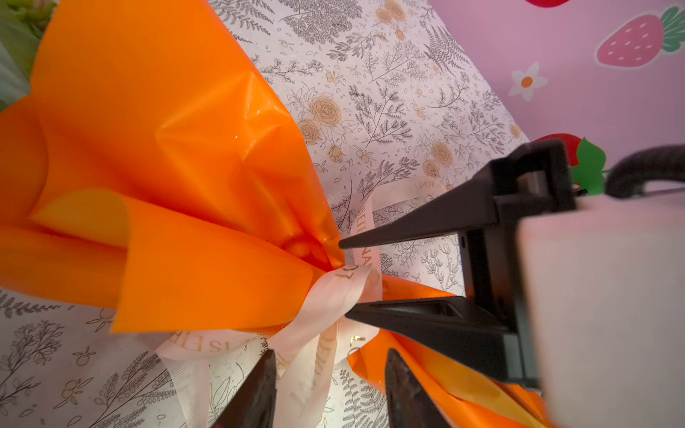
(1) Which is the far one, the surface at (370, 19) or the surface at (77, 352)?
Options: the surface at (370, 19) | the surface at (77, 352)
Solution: the surface at (370, 19)
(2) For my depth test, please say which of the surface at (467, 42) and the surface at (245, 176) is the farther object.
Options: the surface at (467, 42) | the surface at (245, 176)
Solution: the surface at (467, 42)
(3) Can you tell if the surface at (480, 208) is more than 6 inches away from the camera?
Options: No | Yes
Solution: No
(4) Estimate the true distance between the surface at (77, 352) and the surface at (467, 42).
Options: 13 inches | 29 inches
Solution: 29 inches
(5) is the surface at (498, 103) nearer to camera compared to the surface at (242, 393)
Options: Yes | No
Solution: No
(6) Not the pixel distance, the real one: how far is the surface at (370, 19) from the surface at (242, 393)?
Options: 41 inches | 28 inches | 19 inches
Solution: 19 inches
